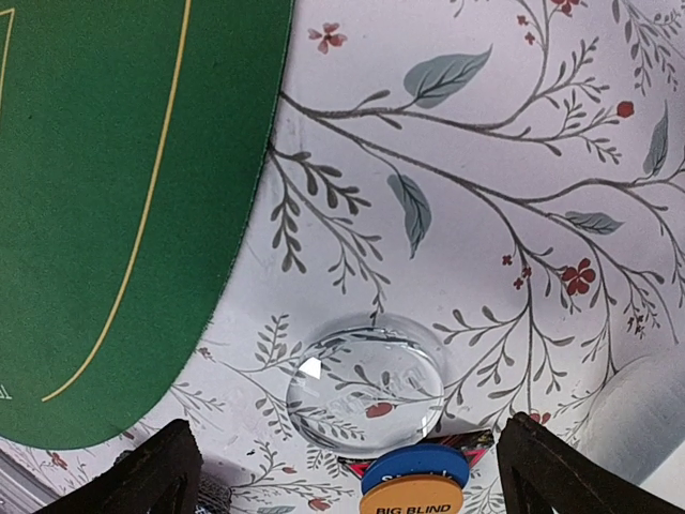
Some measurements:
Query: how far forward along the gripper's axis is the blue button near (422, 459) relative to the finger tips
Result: 0.8 in
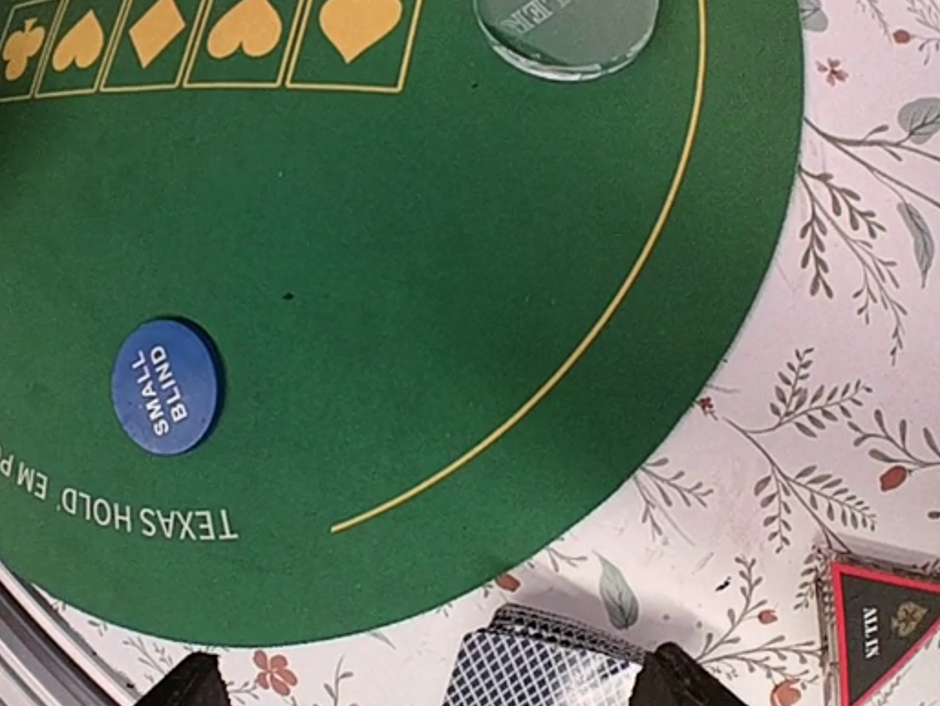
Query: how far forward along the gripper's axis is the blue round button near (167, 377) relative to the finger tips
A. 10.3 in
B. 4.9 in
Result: B
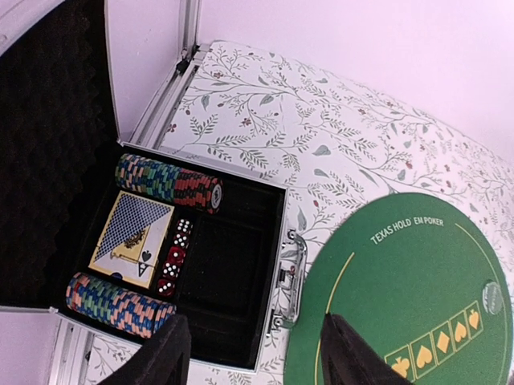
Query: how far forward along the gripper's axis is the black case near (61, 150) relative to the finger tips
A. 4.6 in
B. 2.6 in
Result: A
